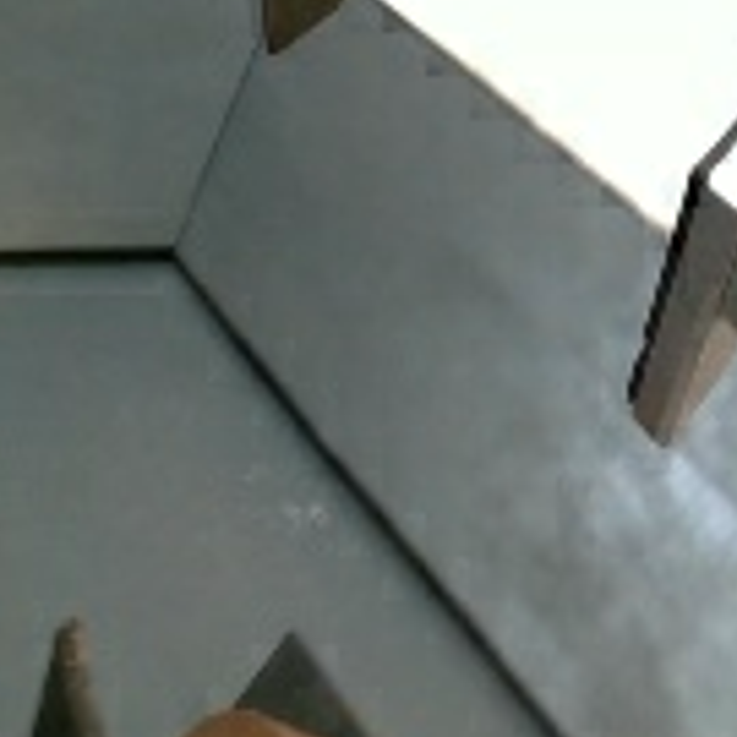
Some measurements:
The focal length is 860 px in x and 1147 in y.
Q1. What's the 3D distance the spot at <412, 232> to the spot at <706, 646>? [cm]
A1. 23.7 centimeters.

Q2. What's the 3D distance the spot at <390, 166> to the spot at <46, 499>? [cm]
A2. 26.2 centimeters.

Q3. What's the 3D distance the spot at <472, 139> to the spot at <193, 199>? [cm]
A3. 18.0 centimeters.

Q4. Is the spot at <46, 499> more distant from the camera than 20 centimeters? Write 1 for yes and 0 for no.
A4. 1

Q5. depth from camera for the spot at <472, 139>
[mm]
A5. 528 millimeters.

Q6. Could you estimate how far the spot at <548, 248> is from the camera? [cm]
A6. 48.7 centimeters.

